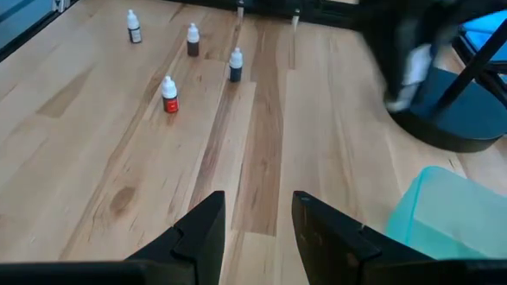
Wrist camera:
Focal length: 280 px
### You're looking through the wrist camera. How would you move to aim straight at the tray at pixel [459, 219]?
20.6 cm to the right and 9.8 cm down

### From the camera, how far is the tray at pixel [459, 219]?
26.8 cm

